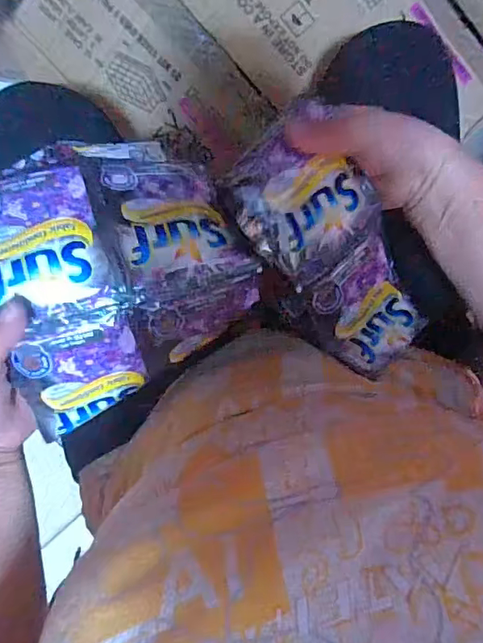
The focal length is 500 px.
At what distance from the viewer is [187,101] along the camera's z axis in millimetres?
539

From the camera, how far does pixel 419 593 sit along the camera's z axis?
0.173m

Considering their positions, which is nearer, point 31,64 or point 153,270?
point 153,270

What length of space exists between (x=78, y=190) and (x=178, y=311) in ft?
0.335

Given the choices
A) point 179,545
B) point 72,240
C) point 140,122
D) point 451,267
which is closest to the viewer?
point 179,545

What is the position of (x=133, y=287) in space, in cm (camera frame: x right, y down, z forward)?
(-6.8, -2.1, 32.1)

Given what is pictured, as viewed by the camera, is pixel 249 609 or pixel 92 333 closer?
pixel 249 609

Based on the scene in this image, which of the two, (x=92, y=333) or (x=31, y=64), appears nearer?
(x=92, y=333)

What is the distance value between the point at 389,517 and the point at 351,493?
17 mm

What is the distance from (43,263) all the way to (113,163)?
3.67 inches

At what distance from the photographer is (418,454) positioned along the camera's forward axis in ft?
0.673

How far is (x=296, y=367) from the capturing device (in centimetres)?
36.2

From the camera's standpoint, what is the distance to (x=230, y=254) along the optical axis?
33.0 centimetres

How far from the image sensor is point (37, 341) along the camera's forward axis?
318mm

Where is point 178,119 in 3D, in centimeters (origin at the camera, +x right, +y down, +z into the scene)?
(-6.7, -21.6, 54.6)

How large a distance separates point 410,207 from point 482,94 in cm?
33.0

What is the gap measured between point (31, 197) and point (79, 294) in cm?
7.4

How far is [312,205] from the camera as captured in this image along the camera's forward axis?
0.334m

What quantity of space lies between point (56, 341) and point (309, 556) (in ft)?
0.699

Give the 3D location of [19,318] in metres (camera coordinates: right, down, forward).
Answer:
(-0.130, -0.001, 0.298)

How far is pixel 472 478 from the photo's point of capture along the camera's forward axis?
0.625 ft

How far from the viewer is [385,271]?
1.260 ft

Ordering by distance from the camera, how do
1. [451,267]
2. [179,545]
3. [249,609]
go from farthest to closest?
[451,267] → [179,545] → [249,609]
